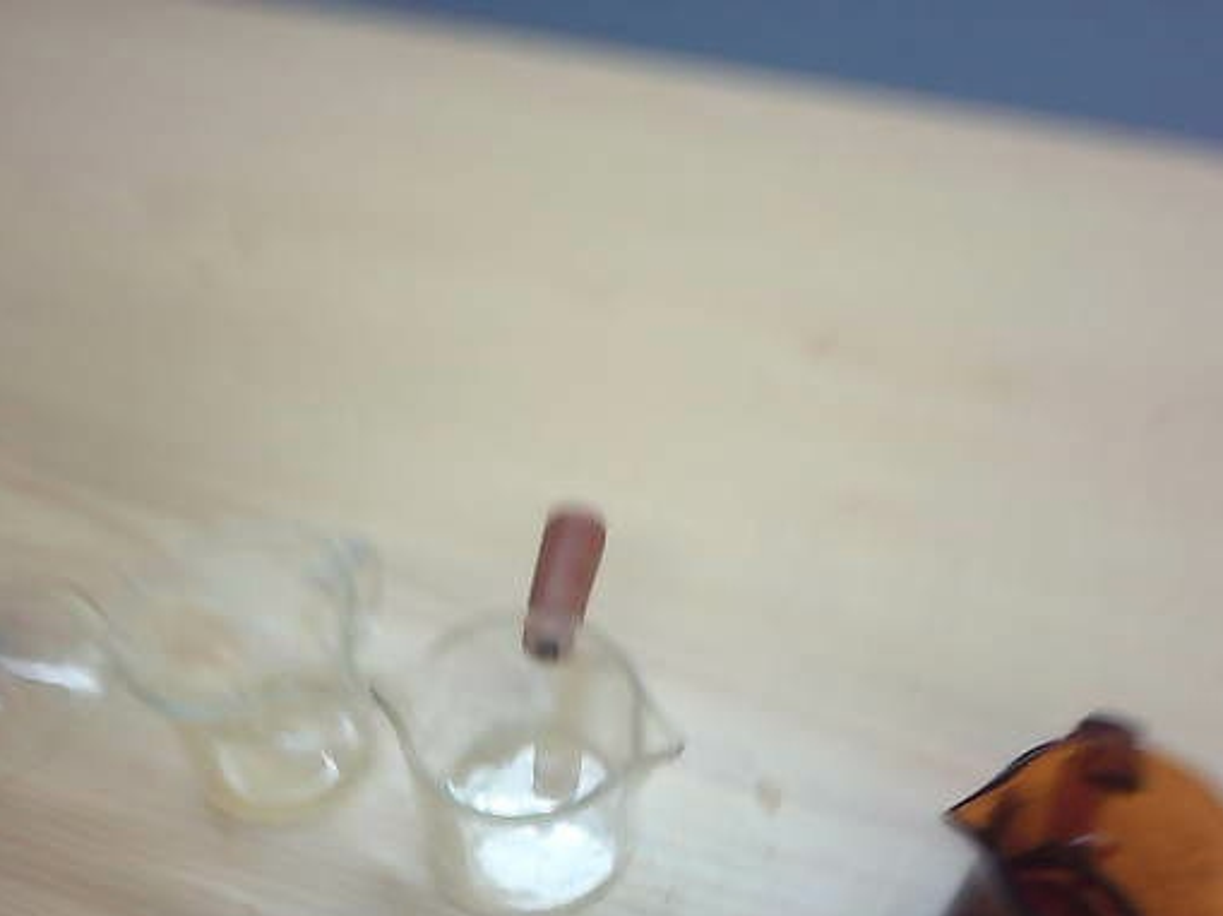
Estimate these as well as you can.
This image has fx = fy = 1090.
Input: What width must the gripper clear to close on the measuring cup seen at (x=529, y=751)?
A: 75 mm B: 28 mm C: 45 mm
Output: A
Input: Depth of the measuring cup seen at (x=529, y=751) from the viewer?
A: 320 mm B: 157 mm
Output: A
